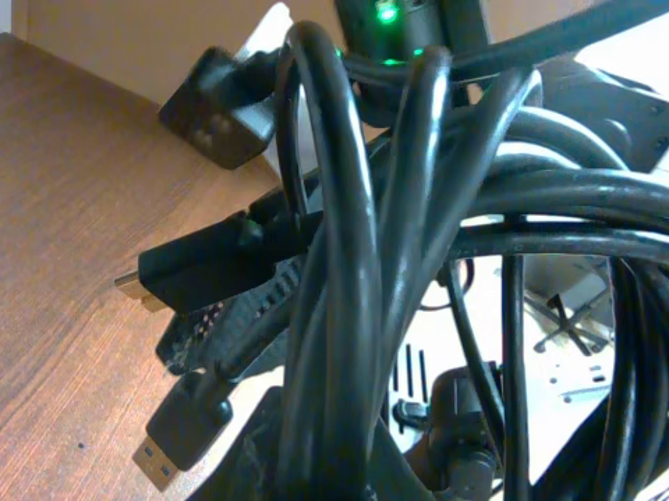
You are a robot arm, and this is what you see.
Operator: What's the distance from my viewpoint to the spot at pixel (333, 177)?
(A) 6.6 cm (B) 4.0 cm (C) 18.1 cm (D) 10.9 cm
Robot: (A)
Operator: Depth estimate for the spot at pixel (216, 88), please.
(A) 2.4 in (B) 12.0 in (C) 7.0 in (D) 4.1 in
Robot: (C)
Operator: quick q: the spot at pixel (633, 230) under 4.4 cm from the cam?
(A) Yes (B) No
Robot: (B)
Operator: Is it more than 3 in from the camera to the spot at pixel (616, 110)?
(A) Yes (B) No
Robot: (A)
